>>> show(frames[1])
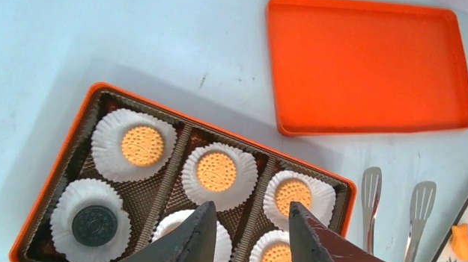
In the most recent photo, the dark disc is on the left.
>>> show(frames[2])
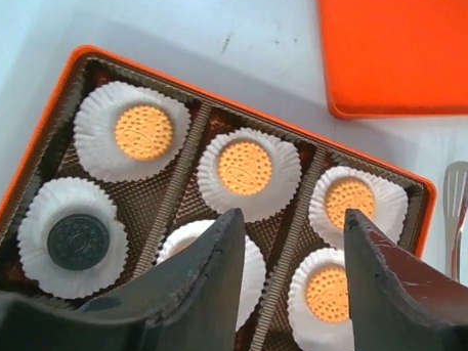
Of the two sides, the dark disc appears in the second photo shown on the left.
